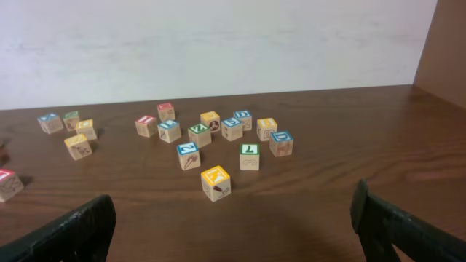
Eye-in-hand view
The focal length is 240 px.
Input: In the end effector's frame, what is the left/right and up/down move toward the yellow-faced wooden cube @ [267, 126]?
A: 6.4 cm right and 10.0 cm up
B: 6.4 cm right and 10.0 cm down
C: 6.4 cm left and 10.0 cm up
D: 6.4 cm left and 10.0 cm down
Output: B
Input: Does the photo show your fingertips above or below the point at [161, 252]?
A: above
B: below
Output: A
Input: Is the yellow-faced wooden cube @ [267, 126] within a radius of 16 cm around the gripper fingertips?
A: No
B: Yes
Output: A
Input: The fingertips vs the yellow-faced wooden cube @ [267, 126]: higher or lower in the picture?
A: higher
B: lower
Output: B
